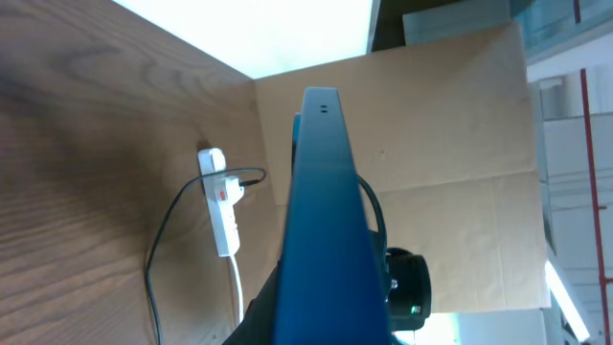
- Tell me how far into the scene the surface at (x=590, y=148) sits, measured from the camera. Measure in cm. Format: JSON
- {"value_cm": 280.8}
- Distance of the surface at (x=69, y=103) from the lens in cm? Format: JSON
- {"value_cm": 32.1}
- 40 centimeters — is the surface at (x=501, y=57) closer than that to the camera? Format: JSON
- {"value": false}
